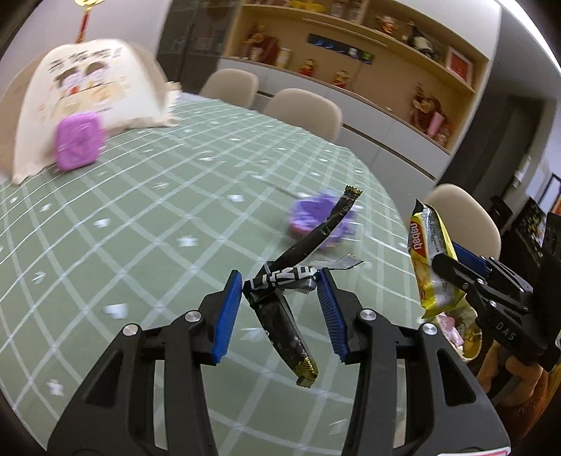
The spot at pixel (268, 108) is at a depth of 98.5 cm.
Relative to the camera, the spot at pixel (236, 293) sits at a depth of 10.0 cm.
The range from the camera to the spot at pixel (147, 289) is 15.1 cm.
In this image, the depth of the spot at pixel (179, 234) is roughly 20.6 cm.
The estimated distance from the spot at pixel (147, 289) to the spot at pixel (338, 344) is 15.6 cm.
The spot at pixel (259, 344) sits 15.0 cm from the camera.
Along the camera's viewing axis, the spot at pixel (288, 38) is 116.3 cm out.
